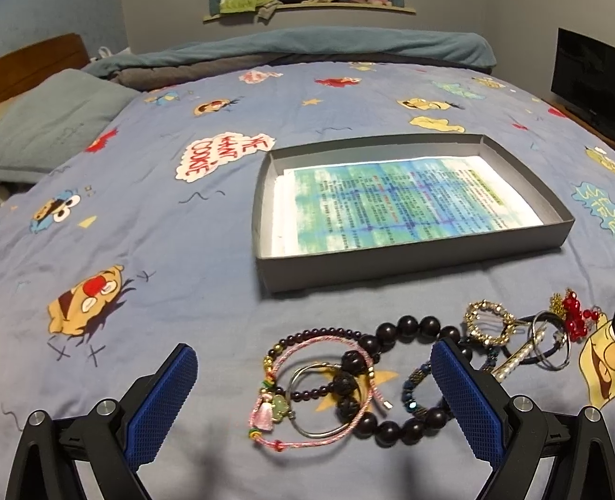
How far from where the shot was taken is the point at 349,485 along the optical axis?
121 mm

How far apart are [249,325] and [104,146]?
59.6cm

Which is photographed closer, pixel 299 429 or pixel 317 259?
pixel 299 429

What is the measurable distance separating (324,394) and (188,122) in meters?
0.60

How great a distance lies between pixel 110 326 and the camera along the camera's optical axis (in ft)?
0.63

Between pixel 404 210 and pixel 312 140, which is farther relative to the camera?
pixel 312 140

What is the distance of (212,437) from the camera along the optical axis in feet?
0.46

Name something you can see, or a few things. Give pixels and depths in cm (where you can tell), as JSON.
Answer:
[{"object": "rolled teal blanket", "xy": [315, 49], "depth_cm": 95.3}, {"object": "grey-green pillow", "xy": [45, 127]}, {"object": "black television", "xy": [604, 82]}, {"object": "blue cartoon-print bedspread", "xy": [172, 245], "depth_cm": 27.3}]

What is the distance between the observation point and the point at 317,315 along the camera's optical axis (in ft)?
0.65

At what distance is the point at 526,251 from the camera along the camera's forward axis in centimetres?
20.6

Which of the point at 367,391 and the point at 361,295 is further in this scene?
the point at 361,295

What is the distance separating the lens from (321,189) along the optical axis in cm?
31.3

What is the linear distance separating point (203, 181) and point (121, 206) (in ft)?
0.40

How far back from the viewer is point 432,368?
10.4cm

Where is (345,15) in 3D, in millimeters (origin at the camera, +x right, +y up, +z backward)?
(273, 1781, -1659)

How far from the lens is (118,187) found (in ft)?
1.22

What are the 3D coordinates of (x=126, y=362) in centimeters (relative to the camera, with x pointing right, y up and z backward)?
(-13.1, -7.9, -16.8)

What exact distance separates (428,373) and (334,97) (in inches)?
23.40
